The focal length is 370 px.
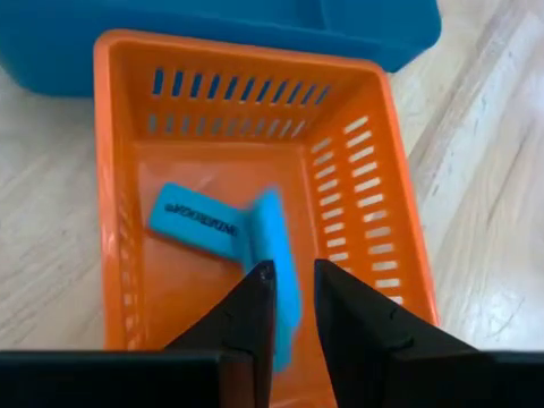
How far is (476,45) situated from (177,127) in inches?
9.78

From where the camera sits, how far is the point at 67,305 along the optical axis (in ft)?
0.46

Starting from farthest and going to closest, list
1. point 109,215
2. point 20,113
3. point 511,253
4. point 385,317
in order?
point 511,253 → point 20,113 → point 109,215 → point 385,317

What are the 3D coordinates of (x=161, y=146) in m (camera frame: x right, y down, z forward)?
(-0.051, -0.026, 0.167)

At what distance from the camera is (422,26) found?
6.49 inches

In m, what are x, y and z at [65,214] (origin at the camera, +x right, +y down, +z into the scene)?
(-0.085, 0.004, 0.146)

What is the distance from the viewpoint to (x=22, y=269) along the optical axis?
5.35 inches

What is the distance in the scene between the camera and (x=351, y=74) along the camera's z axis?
0.490ft

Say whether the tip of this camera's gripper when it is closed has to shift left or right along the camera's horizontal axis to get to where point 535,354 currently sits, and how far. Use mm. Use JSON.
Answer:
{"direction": "right", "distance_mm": 20}

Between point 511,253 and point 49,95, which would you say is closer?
point 49,95

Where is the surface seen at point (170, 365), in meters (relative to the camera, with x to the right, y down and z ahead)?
(-0.010, 0.016, 0.035)

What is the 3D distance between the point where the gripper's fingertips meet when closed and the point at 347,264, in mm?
69

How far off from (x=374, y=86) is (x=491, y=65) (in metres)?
0.19

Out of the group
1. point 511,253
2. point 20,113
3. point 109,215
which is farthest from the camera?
point 511,253

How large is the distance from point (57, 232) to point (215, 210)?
6.4 centimetres

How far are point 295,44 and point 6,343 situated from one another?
5.99 inches

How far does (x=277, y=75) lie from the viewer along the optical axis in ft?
0.46

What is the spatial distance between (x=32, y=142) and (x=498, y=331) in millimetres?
268

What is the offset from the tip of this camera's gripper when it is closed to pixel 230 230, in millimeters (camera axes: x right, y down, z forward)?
(-24, -9, 50)

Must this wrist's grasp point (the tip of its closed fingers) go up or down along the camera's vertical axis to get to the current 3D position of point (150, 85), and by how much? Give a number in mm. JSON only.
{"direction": "up", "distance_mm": 63}

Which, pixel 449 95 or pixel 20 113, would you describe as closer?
pixel 20 113

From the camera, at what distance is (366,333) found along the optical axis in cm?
6.6

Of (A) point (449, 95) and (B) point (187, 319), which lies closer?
(B) point (187, 319)

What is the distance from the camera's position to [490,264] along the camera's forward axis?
0.23 m

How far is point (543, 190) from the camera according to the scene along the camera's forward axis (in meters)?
0.27

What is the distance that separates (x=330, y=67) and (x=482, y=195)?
0.16 m

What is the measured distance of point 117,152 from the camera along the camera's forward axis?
11.0 centimetres
